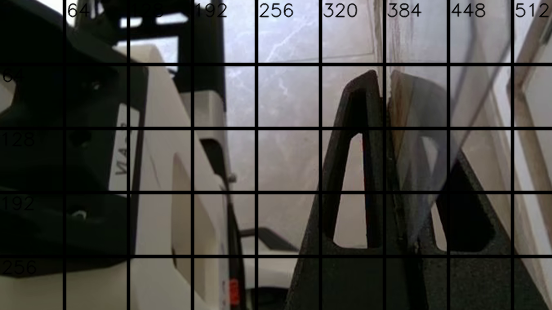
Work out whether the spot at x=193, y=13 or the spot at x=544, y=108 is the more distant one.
spot at x=544, y=108

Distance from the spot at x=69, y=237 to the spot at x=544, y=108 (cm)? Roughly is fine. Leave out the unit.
113

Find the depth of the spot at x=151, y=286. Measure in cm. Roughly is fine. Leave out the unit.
24

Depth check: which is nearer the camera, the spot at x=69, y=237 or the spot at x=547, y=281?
spot at x=69, y=237

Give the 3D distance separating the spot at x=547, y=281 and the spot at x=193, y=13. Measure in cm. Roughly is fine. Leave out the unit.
97

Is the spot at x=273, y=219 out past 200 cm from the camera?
no

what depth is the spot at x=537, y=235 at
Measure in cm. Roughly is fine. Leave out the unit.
116

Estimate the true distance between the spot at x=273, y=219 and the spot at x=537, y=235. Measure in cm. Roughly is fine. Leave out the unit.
64

